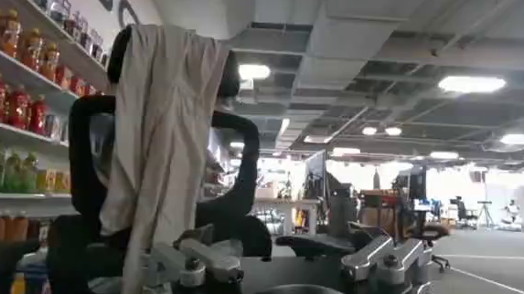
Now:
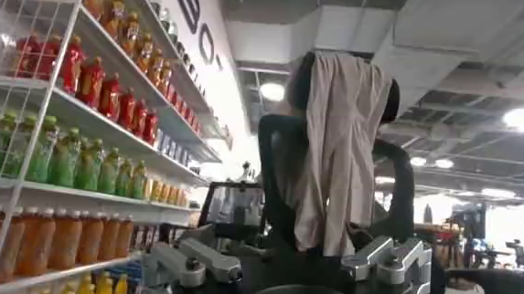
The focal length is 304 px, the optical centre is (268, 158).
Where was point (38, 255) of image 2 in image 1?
out of view
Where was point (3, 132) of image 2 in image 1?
out of view
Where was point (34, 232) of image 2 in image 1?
out of view
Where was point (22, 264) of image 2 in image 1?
out of view
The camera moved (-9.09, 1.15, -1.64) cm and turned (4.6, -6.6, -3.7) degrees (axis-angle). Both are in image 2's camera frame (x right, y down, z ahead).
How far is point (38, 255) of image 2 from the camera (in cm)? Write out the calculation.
In image 1: out of view, so can't triangulate
Depth by eye ≈ 83.6 cm
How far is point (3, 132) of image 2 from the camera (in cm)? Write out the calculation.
In image 1: out of view, so can't triangulate
Depth by eye ≈ 76.9 cm
